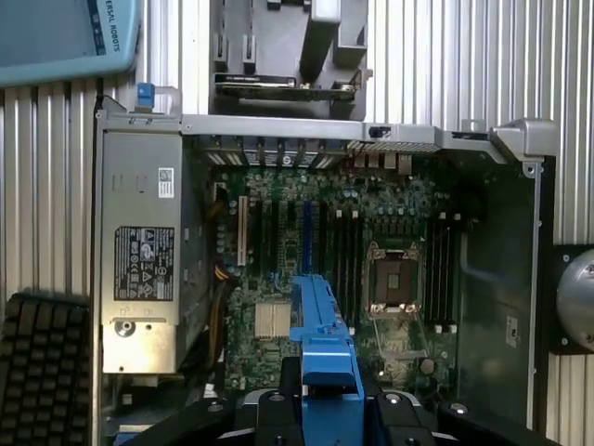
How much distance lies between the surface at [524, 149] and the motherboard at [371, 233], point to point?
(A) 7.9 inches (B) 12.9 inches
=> A
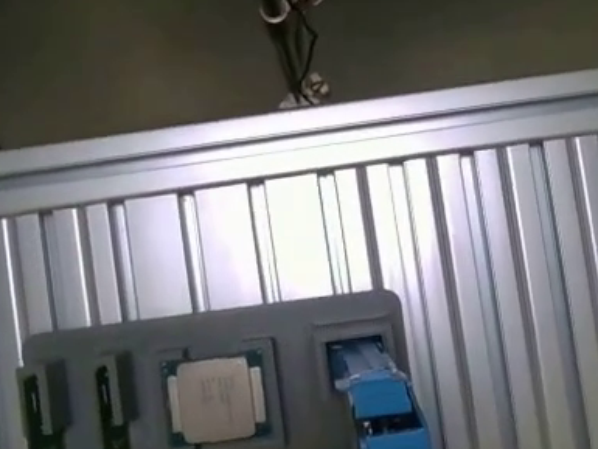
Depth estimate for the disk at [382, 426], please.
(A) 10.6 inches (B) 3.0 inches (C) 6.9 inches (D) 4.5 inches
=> C
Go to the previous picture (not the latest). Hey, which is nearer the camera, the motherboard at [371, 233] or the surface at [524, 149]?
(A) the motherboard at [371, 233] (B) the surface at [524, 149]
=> B
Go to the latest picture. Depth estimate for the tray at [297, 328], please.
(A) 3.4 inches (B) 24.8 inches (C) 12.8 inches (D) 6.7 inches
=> C
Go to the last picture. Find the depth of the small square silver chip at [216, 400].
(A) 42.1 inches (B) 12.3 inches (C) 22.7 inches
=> B
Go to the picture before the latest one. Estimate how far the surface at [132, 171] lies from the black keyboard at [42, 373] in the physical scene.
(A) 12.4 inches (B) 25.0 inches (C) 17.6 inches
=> A
